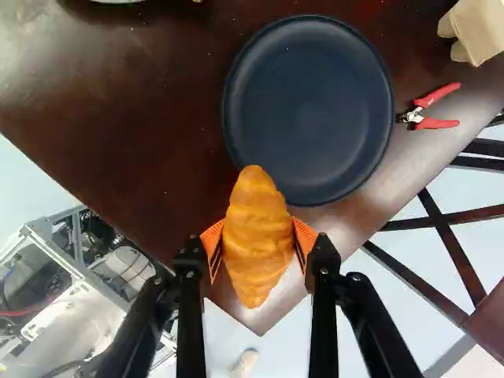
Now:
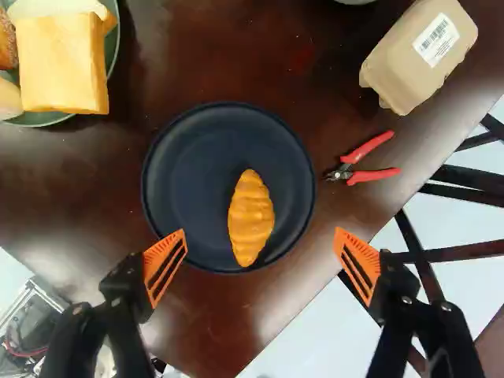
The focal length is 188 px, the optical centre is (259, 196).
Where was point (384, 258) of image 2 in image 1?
moved
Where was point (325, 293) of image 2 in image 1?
hidden
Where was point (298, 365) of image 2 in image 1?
[286, 338]
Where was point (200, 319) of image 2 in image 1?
hidden
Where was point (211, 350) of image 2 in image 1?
hidden
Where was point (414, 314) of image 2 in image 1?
on the gripper
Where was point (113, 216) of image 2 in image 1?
[180, 131]
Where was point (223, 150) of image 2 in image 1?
[307, 73]
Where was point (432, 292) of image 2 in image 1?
[455, 249]
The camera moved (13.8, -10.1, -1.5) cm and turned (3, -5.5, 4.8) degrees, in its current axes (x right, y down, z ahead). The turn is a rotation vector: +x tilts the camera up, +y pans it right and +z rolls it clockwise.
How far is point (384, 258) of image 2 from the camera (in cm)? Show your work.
Same point in image 1: it moved, so can't triangulate
Depth by eye ≈ 12.4 cm
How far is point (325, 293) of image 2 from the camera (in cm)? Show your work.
Same point in image 1: hidden, so can't triangulate
Depth by eye ≈ 112.2 cm
